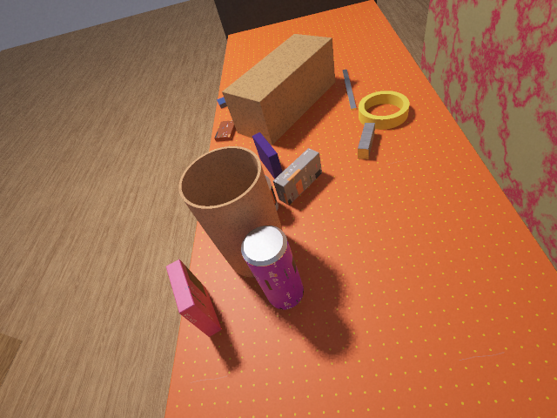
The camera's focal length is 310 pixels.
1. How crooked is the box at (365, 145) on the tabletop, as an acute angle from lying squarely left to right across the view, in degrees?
70 degrees
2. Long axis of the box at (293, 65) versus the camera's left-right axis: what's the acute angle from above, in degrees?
52 degrees
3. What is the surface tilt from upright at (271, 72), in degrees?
90 degrees
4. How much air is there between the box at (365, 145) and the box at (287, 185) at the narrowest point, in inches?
3 in
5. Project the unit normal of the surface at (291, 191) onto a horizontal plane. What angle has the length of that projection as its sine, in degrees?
90 degrees
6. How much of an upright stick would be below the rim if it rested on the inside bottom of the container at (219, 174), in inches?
7 in
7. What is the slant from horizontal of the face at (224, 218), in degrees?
90 degrees
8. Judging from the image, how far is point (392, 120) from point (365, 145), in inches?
4 in
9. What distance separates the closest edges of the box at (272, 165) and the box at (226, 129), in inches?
4 in
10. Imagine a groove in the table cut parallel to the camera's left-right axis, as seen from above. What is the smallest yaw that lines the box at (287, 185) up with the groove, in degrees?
47 degrees
